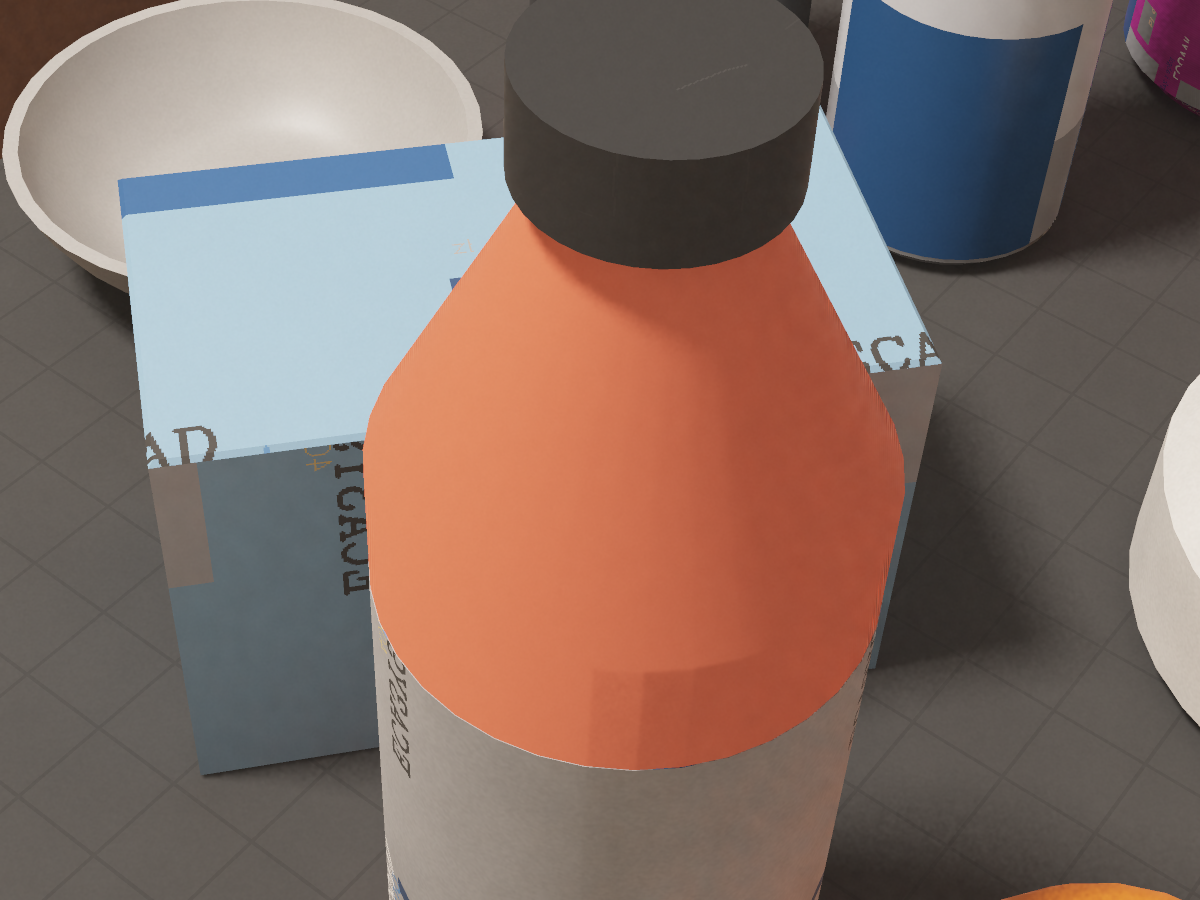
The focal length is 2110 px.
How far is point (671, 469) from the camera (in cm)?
20.9
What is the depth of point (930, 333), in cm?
43.5
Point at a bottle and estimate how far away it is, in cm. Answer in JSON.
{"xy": [631, 488], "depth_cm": 21.0}
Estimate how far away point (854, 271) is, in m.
0.331
